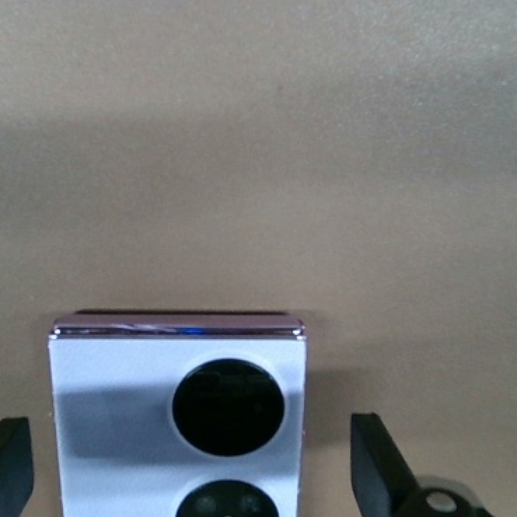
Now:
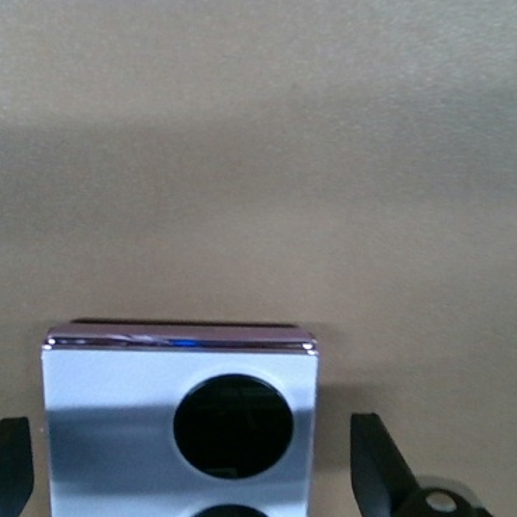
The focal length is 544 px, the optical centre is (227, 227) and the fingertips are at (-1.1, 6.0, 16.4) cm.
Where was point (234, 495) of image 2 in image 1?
[231, 471]
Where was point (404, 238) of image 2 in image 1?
[386, 229]
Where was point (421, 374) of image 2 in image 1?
[405, 357]
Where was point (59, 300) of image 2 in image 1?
[64, 293]
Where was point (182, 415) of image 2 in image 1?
[180, 397]
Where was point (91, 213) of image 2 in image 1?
[92, 211]
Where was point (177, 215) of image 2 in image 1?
[172, 211]
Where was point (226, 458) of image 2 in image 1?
[222, 437]
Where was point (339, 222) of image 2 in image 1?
[325, 215]
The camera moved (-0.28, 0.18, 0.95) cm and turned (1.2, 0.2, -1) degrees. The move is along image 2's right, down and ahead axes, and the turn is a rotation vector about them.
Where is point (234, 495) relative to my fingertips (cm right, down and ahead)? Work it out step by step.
Match in image 1: (231, 471)
Lens distortion: small
With the camera's turn undone = (231, 471) rotated by (-1.2, -0.2, 1) degrees = (225, 485)
Disparity in y = 485 - 495 = -10 px
Pixels from centre = 485 - 227 = 258 px
Depth = (focal length * move down - pixels from centre * move ahead) / disparity = (544 * 0.18 - 258 * 0.95) / (-10) = (97.92 - 245.1) / (-10) = -147.18 / (-10) = 14.7 cm
Right of the camera = (x - centre x) * depth / focal length = (234 - 227) * 14.7 / 544 = 0.2 cm
Down from the camera = (y - centre y) * depth / focal length = (495 - 227) * 14.7 / 544 = 7.2 cm
From the fingertips = (right, down, depth) - fingertips = (0.2, 7.2, 14.7) - (-1.1, 6.0, 16.4) = (1.3, 1.2, -1.7) cm
Between the fingers? maybe
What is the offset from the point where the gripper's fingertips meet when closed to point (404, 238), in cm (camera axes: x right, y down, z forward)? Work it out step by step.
Match in image 1: (386, 229)
Lens distortion: small
With the camera's turn undone = (386, 229) rotated by (-1.2, -0.2, 1) degrees = (384, 243)
Disparity in x = 384 - 404 = -20 px
Pixels from centre = 384 - 227 = 157 px
Depth = (focal length * move right - pixels from centre * move ahead) / disparity = (544 * (-0.28) - 157 * 0.95) / (-20) = (-152.32 - 149.15) / (-20) = -301.47 / (-20) = 15.1 cm
Right of the camera = (x - centre x) * depth / focal length = (404 - 227) * 15.1 / 544 = 4.9 cm
Down from the camera = (y - centre y) * depth / focal length = (238 - 227) * 15.1 / 544 = 0.3 cm
From the fingertips = (right, down, depth) - fingertips = (4.9, 0.3, 15.1) - (-1.1, 6.0, 16.4) = (6.0, -5.7, -1.3) cm
Between the fingers? no
